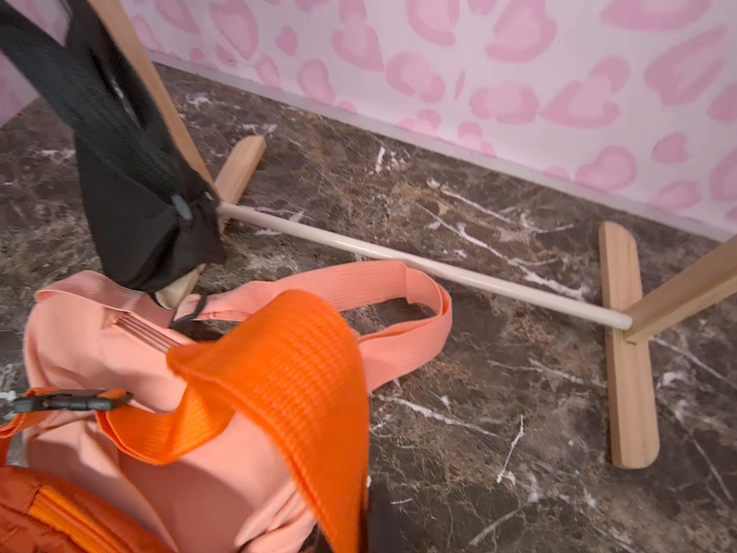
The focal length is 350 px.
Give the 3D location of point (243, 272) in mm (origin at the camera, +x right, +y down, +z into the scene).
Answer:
(-130, -4, 360)

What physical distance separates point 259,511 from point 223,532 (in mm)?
52

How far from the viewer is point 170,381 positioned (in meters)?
0.28

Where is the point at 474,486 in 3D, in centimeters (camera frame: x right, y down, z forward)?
(8.3, 15.4, 28.2)

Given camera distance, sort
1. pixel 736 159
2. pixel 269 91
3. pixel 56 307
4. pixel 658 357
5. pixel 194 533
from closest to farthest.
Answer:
1. pixel 194 533
2. pixel 56 307
3. pixel 658 357
4. pixel 736 159
5. pixel 269 91

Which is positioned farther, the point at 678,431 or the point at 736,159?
the point at 736,159

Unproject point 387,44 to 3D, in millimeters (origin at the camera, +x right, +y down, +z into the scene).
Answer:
(21, -249, 411)

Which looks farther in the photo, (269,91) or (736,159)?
(269,91)

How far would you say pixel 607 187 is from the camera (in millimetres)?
441

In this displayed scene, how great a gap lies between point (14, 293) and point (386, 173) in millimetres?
409

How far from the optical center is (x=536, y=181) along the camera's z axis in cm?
43.1

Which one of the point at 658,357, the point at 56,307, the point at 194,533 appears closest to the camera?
the point at 194,533

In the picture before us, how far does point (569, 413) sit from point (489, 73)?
0.33 metres

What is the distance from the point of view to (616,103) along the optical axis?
37.0 cm

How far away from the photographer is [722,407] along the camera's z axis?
317mm

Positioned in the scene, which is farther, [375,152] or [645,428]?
[375,152]

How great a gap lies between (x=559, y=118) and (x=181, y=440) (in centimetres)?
46.4

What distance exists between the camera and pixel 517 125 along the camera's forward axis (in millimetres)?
426

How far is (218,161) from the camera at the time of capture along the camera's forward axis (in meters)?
0.43

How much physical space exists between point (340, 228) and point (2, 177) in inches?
16.27

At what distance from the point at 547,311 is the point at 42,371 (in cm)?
44.2

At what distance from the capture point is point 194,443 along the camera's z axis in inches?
9.35

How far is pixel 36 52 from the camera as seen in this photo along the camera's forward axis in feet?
0.48
